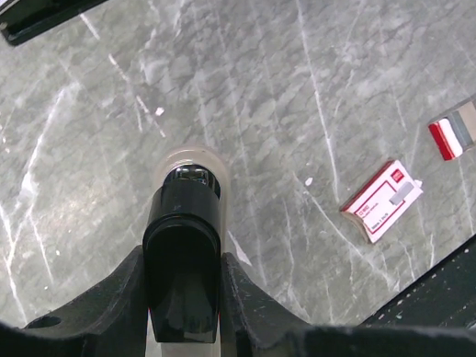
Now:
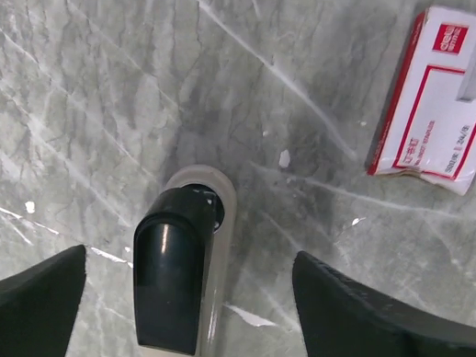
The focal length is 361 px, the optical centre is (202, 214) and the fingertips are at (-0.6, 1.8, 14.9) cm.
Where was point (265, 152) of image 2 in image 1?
[302, 172]
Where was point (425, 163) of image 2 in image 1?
[366, 219]
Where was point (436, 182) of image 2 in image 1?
[365, 231]
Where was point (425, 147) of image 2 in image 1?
[370, 212]
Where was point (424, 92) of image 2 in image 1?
[379, 189]
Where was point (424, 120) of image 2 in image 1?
[374, 201]
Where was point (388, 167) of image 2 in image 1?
[351, 212]
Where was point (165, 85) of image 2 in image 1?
[279, 111]
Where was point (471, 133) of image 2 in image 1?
[387, 218]
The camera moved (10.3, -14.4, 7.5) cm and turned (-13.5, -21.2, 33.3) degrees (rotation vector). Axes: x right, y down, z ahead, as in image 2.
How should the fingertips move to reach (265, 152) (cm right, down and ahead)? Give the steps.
Match in image 1: (302, 172)
Lens distortion: small
Without the rotation = (302, 172) rotated by (13.5, 21.2, -33.3) degrees = (396, -39)
Shift in y = -39 − 152 = -191 px
Pixels from centre = -39 − 214 = -253 px
Depth = (focal length × move down − pixels from centre × move ahead) / shift = (361 × (-14.4) − (-253) × 7.5) / (-191) = (-5198.4 − (-1897.5)) / (-191) = -3300.9 / (-191) = 17.3 cm
Right of the camera = (x − centre x) × depth / focal length = (265 − 202) × 17.3 / 361 = 3.0 cm
Down from the camera = (y − centre y) × depth / focal length = (152 − 214) × 17.3 / 361 = -3.0 cm
From the fingertips = (right, down, depth) − fingertips = (3.0, -3.0, 17.3) − (-0.6, 1.8, 14.9) = (3.6, -4.8, 2.4) cm
Would closing now pinch that exact spot? no
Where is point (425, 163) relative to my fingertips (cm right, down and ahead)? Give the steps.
Match in image 1: (366, 219)
Lens distortion: small
Without the rotation = (366, 219) rotated by (13.5, 21.2, -33.3) degrees = (516, -49)
Shift in y = -49 − 163 = -212 px
Pixels from centre = -49 − 214 = -263 px
Depth = (focal length × move down − pixels from centre × move ahead) / shift = (361 × (-14.4) − (-263) × 7.5) / (-212) = (-5198.4 − (-1972.5)) / (-212) = -3225.9 / (-212) = 15.2 cm
Right of the camera = (x − centre x) × depth / focal length = (425 − 202) × 15.2 / 361 = 9.4 cm
Down from the camera = (y − centre y) × depth / focal length = (163 − 214) × 15.2 / 361 = -2.1 cm
From the fingertips = (right, down, depth) − fingertips = (9.4, -2.1, 15.2) − (-0.6, 1.8, 14.9) = (10.0, -3.9, 0.3) cm
Would closing now pinch that exact spot? no
